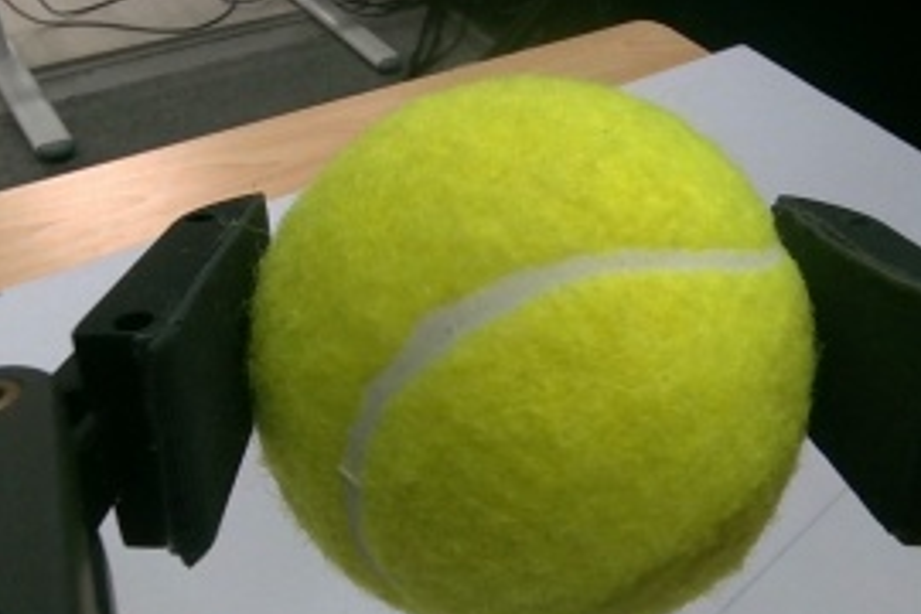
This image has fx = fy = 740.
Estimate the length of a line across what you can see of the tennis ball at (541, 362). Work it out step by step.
Physical size ≈ 6.7 cm
Endpoints: (254, 321), (808, 400)
Apparent size = sqrt((808 - 254)^2 + (400 - 321)^2) = 560 px
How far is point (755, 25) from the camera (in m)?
1.242
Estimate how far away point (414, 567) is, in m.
0.082
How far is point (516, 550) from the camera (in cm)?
7.7
